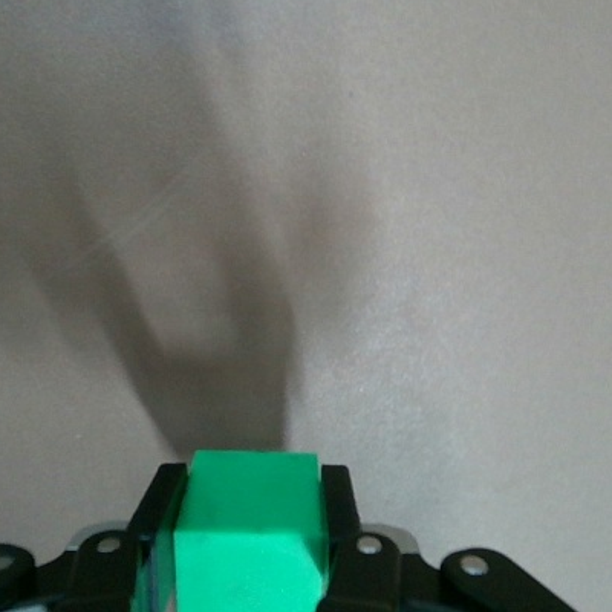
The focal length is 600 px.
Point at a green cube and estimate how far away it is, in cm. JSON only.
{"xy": [250, 534], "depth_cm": 12.5}
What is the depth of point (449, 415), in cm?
19.1
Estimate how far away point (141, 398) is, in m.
0.184
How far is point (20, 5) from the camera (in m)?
0.145
